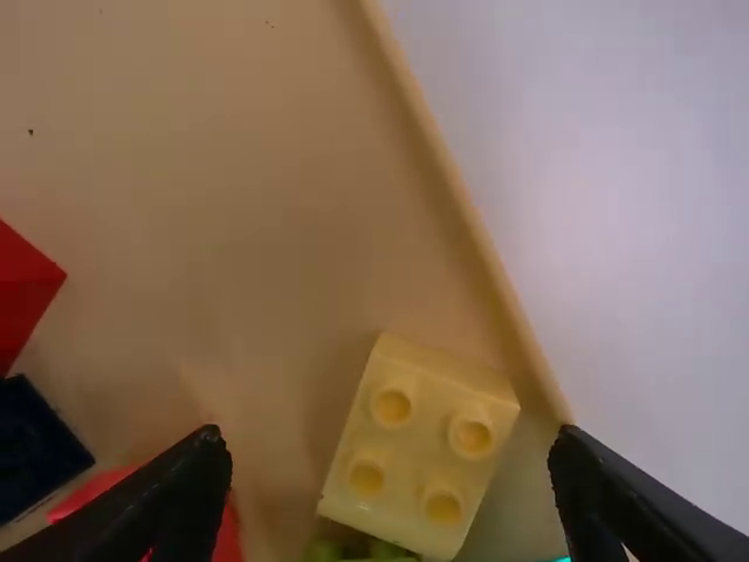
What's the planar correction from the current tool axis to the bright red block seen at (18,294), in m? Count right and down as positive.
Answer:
-0.089, -0.023
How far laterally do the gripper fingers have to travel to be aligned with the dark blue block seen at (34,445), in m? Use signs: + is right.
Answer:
-0.087
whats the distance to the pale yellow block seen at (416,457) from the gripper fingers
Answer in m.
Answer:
0.006
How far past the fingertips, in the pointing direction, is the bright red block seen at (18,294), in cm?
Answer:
2.7
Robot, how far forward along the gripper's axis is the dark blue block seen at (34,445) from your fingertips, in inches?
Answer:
0.5
